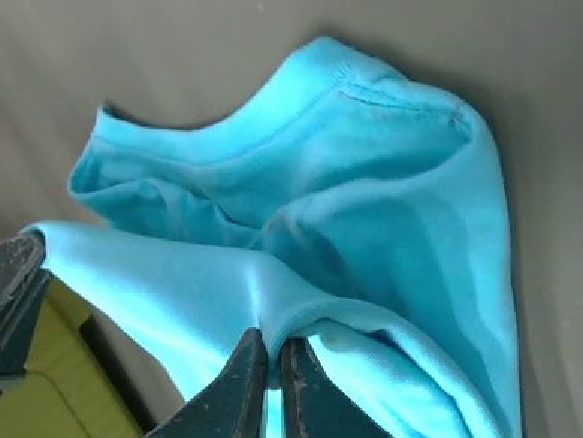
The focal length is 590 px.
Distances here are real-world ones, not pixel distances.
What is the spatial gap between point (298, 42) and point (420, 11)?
0.046m

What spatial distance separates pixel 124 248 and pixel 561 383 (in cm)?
15.5

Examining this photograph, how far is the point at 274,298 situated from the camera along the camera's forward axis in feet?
0.512

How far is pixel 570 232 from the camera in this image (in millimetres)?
146

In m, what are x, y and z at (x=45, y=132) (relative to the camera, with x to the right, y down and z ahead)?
(-0.155, -0.054, 0.372)

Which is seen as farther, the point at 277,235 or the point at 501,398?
the point at 277,235

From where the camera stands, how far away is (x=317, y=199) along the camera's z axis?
18.8cm

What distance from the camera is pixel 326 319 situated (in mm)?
152

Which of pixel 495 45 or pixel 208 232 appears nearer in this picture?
pixel 495 45

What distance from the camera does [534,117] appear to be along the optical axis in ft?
0.455

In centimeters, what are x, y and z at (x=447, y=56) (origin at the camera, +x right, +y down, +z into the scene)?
(3.9, -4.0, 14.7)

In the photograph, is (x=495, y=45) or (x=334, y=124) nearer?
(x=495, y=45)

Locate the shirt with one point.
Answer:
(323, 193)

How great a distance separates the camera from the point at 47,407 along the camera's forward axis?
0.494 m

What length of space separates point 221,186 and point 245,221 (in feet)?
0.058

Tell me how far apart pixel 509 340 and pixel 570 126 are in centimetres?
6.8

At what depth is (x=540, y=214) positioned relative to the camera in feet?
0.492

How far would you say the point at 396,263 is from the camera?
0.177 metres
